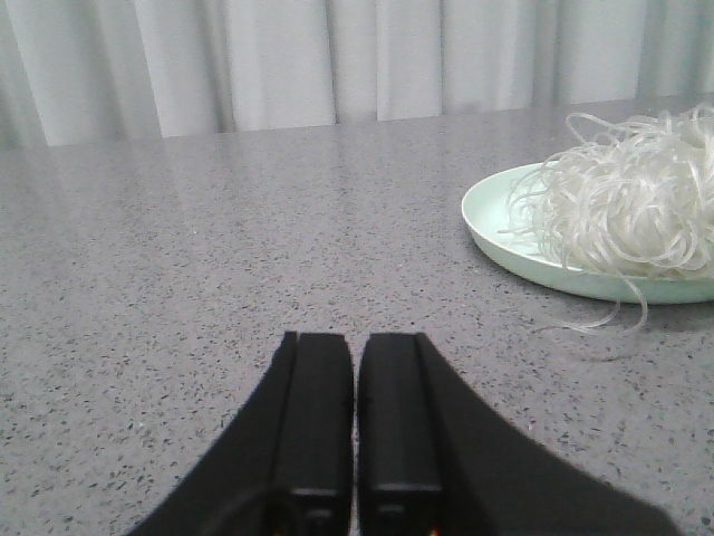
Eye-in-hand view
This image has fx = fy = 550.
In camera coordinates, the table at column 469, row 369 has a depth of 238 millimeters.
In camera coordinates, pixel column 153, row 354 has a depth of 269 millimeters.
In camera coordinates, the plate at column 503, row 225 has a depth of 363 millimeters.
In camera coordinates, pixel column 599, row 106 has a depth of 678 millimeters.
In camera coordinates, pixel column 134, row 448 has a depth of 213 millimeters.
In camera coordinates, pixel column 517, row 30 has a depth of 648 millimeters.
